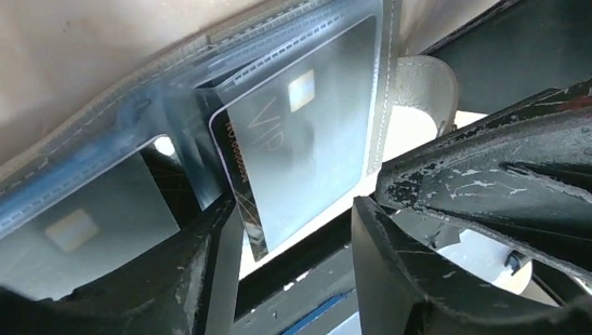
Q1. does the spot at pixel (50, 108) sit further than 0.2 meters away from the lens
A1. No

